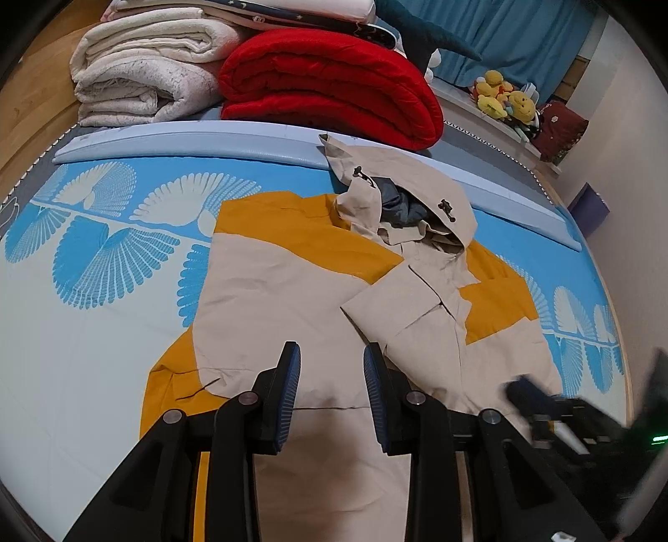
- What depth would a depth sensor at the camera report for pixel [144, 275]? Round it. Reply in plain English.
- 11 inches from the camera.
- Tell me if pixel [367, 473] is farther away than pixel [184, 114].
- no
- Let me know the depth of pixel [157, 400]. Round it. Reply in plain English.
- Estimated at 8 inches.
- Need depth of pixel [194, 144] from the camera. Round it. Reply in plain English.
- Somewhere near 16 inches.
- Which is further off, pixel [337, 233] or pixel [518, 167]? Reply in plain English.
- The more distant is pixel [518, 167].
- Now find how far pixel [518, 167] is from pixel [144, 275]. Round it. Reply in plain English.
- That's roughly 55 inches.
